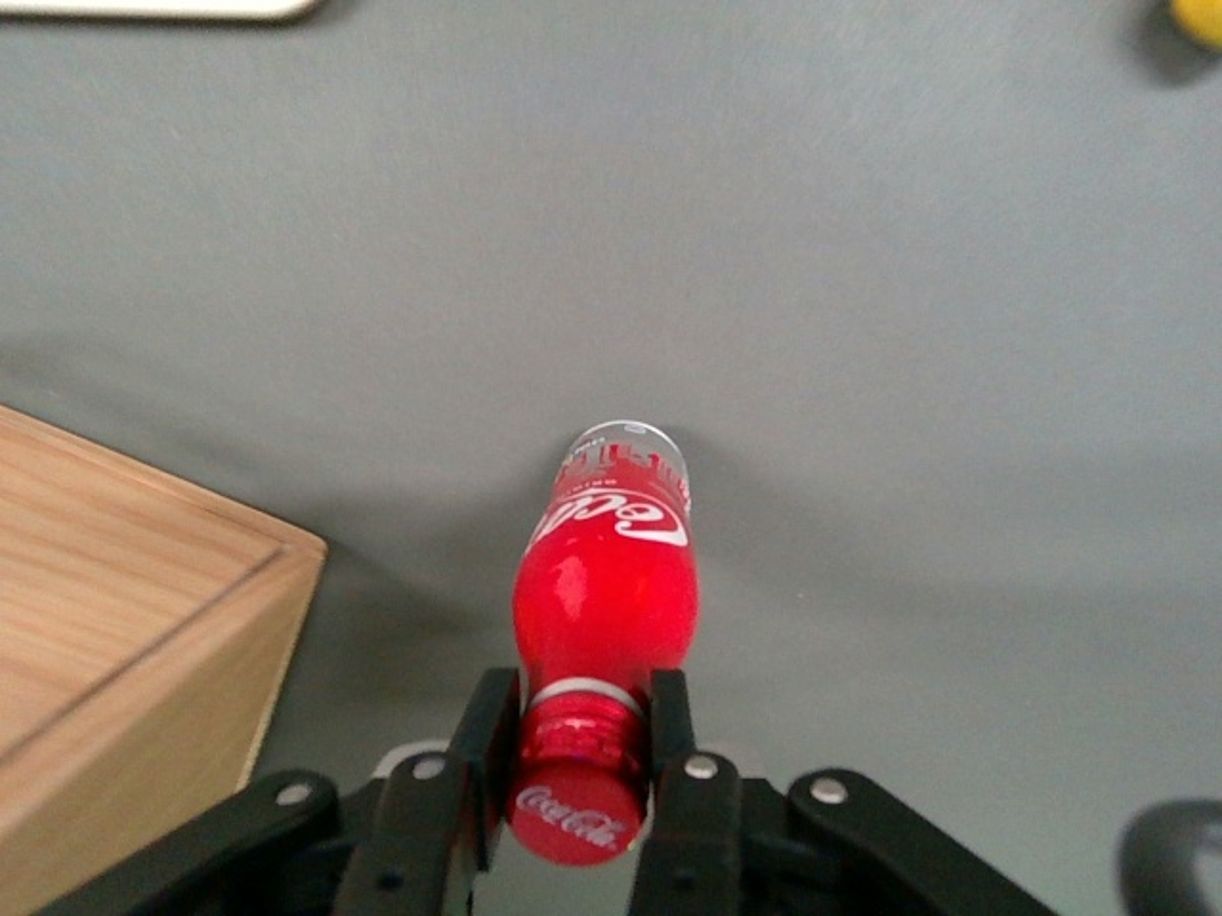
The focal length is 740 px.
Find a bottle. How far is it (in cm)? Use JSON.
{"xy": [604, 592], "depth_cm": 16.9}
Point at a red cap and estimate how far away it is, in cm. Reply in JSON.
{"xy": [579, 792], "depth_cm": 12.4}
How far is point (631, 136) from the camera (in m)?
0.29
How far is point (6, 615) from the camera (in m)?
0.22
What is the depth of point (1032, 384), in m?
0.32
